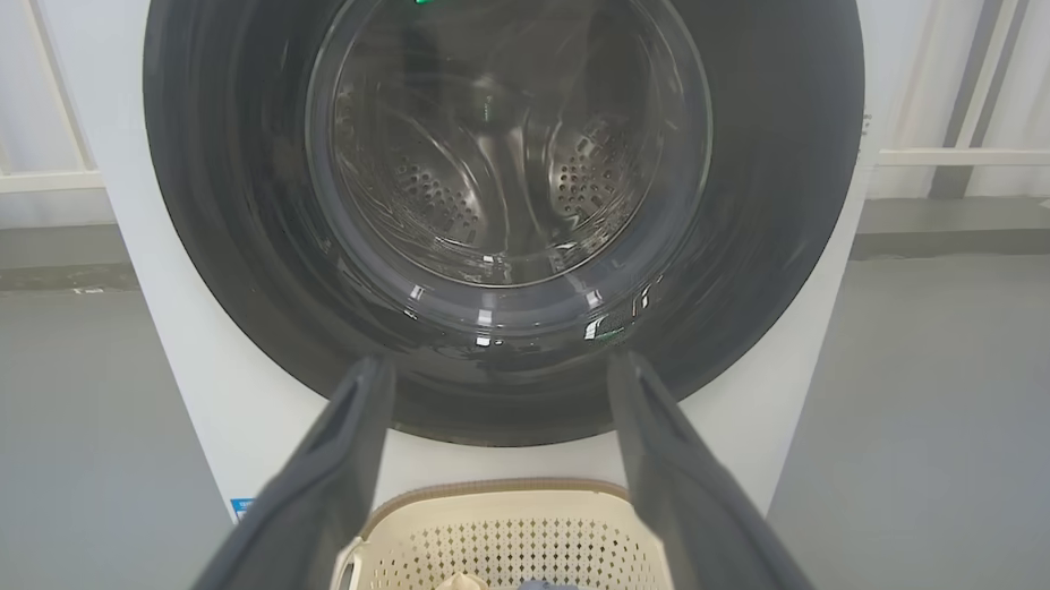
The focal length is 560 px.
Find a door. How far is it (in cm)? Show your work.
Pixel: (245, 157)
Endpoints: (153, 161), (852, 161)
Span in the image = 852 - 153 = 699 px
Real span ≈ 46.3 cm
Depth = focal length * real span / span in the image = 560 * 46.3 / 699 = 37.1 cm
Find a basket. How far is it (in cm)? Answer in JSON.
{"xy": [517, 543], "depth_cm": 56.4}
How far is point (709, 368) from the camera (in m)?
0.453
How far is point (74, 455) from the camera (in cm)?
75.1
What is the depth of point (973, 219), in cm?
133.9
